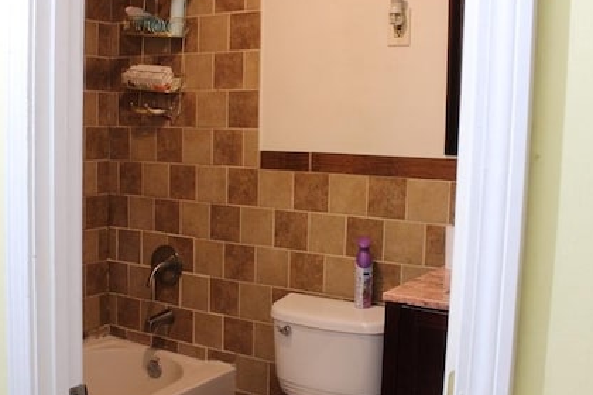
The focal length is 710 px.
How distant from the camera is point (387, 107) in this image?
8.08 feet

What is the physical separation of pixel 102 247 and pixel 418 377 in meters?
1.65

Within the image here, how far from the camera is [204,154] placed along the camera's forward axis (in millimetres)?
2836

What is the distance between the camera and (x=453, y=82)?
2338mm

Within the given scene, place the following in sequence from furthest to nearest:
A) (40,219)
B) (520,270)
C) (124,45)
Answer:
(124,45) → (40,219) → (520,270)

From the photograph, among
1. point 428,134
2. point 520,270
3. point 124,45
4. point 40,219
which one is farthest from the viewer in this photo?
point 124,45

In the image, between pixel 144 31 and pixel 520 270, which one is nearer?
pixel 520 270

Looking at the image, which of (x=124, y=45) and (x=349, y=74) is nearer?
(x=349, y=74)

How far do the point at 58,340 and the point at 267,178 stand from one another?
159 centimetres

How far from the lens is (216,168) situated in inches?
111

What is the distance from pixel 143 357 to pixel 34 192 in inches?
80.8

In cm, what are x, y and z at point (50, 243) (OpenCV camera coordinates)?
(-40, 7, 113)

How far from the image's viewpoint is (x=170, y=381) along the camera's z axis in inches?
116

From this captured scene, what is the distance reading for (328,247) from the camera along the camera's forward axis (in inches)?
103

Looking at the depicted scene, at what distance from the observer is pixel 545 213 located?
79 centimetres

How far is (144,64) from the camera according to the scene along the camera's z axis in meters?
2.96

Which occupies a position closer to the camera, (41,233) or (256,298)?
(41,233)

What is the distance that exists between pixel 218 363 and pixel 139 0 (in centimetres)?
154

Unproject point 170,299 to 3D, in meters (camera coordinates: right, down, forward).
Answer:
(-0.54, 0.43, 3.01)

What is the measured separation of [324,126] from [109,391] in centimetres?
144

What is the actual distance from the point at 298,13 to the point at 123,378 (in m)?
1.66

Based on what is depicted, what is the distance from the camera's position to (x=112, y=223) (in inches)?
123

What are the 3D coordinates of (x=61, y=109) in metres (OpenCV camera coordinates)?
(-0.38, -0.14, 1.12)
